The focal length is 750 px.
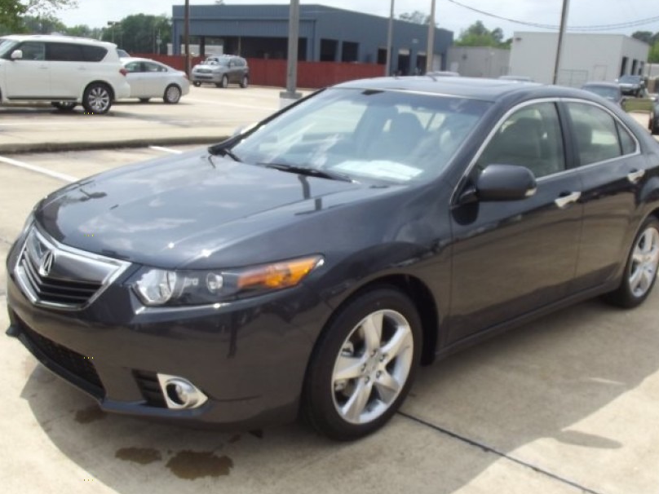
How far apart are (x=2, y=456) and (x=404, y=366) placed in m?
1.76

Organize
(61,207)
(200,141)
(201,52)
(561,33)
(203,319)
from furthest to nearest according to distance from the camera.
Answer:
1. (201,52)
2. (561,33)
3. (200,141)
4. (61,207)
5. (203,319)

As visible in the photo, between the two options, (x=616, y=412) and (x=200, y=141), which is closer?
(x=616, y=412)

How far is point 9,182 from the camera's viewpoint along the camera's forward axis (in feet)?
27.4

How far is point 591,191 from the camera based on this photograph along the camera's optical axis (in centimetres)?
451

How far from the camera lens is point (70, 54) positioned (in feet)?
54.7

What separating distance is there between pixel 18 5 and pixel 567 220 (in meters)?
42.5

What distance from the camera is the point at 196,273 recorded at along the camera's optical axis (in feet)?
9.36

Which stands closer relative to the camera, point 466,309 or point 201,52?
point 466,309

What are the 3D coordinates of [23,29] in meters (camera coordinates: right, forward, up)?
(-18.65, 46.29, 13.23)

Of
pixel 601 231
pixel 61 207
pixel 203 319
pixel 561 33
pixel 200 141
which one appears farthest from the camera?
pixel 561 33

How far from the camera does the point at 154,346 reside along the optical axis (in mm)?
2823

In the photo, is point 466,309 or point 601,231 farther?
point 601,231

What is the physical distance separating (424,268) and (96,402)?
159 centimetres

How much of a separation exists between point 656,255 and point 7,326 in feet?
14.6

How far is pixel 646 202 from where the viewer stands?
16.7ft

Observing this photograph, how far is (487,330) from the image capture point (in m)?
3.95

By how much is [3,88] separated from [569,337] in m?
14.2

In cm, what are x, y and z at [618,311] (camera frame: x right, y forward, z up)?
(205, 531, -46)

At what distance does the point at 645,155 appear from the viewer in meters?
5.23

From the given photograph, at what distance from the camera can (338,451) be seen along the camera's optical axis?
327 centimetres

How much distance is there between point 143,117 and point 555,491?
1584cm

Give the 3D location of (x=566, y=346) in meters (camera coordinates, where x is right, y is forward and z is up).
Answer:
(1.46, 4.60, -0.62)
